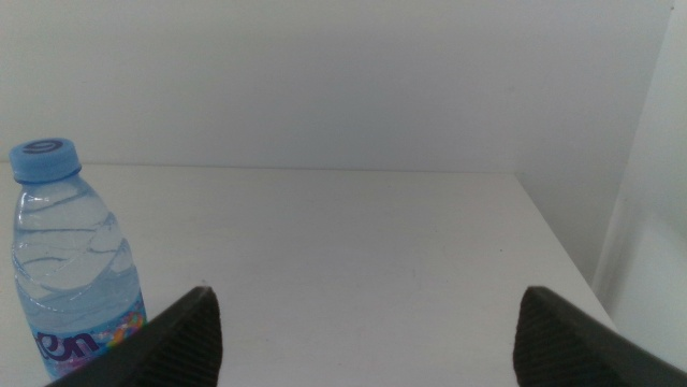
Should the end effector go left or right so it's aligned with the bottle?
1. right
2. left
2. left

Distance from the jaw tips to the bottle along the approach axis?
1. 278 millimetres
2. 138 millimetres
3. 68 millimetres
2. 138 millimetres

